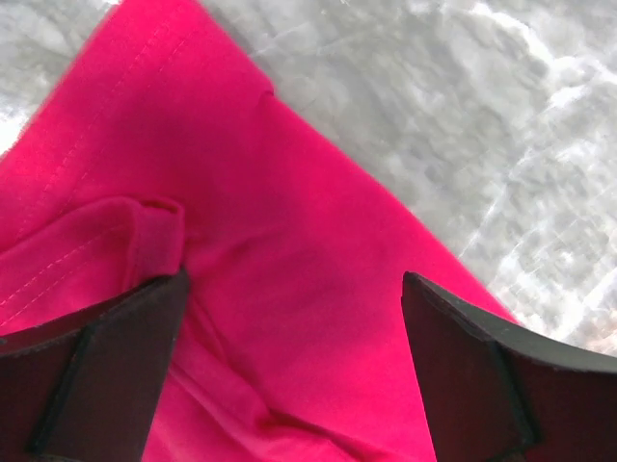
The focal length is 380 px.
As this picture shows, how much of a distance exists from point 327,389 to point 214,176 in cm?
12.0

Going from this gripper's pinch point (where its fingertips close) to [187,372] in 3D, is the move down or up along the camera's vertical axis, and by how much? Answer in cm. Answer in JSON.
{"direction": "down", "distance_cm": 4.1}

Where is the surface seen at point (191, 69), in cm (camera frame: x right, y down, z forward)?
(-3.7, -5.3, 12.1)

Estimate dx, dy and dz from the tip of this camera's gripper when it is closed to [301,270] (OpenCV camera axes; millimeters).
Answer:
(3, -2, 14)

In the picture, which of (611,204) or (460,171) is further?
(611,204)

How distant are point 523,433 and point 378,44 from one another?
0.131 metres

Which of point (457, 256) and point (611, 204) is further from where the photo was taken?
point (611, 204)

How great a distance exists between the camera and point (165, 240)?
136 millimetres

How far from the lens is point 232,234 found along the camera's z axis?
0.484 feet

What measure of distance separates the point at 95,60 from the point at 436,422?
0.484ft

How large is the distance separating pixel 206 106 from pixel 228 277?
0.221 ft

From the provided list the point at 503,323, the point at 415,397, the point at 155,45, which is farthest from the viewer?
the point at 415,397

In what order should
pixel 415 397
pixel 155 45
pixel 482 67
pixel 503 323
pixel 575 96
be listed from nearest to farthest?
pixel 503 323, pixel 155 45, pixel 482 67, pixel 575 96, pixel 415 397

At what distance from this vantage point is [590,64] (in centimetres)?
17.4

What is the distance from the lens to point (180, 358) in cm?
15.7

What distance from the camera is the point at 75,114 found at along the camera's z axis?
11.7 cm

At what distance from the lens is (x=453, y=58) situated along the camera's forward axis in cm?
15.2

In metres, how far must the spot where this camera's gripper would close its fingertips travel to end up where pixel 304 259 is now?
0.015

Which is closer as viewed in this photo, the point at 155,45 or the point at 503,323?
the point at 503,323

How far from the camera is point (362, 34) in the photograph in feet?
0.453

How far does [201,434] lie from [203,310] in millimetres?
61

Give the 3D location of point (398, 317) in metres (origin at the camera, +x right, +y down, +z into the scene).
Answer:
(0.046, 0.042, 0.188)

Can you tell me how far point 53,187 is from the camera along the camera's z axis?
12.2 centimetres

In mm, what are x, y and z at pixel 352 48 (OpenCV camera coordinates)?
(17, -69, 139)

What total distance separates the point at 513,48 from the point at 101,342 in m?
0.186

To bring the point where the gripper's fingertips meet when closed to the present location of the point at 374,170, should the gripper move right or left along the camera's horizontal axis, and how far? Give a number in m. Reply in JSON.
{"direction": "right", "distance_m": 0.035}

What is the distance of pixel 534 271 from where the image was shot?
221 mm
